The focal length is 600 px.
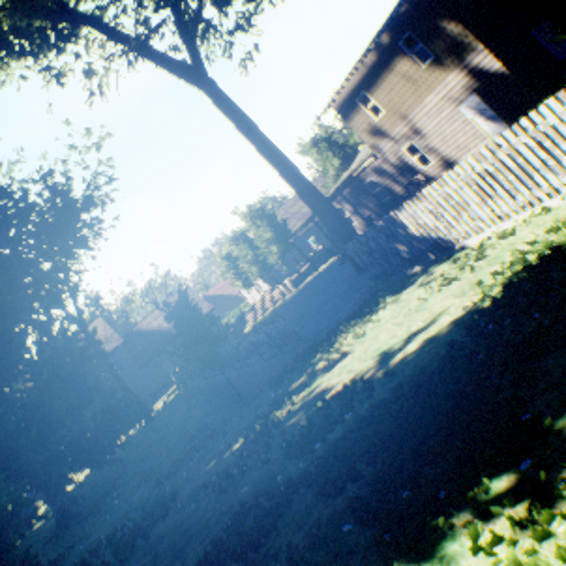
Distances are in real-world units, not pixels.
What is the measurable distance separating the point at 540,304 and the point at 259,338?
473 inches

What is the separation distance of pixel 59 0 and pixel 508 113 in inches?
722

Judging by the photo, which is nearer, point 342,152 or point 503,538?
point 503,538

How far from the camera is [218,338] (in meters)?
24.5

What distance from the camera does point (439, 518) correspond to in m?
4.22

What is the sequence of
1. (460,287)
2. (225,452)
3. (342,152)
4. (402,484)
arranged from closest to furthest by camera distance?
(402,484)
(460,287)
(225,452)
(342,152)

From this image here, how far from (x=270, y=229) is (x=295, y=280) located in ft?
14.7

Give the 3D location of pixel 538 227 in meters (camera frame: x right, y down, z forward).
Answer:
(3.51, -0.83, 9.31)

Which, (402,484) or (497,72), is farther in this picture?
(497,72)

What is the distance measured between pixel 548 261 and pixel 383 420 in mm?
2622

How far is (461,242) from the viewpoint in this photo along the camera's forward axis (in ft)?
39.8

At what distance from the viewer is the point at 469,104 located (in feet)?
88.9

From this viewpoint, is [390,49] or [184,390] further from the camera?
[184,390]

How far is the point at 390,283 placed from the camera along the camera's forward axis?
1477cm

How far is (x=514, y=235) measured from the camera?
998 centimetres

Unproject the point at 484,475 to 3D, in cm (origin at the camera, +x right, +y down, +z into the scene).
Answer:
(126, 124, 435)

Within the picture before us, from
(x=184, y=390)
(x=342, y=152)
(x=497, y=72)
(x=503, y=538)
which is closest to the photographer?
(x=503, y=538)

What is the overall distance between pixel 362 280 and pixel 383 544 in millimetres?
15123

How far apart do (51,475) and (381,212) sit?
2389 centimetres

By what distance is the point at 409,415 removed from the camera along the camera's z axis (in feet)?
19.8

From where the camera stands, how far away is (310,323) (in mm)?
19631

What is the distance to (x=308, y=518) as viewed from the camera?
232 inches

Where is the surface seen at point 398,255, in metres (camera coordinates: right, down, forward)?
(2.44, -0.66, 14.12)
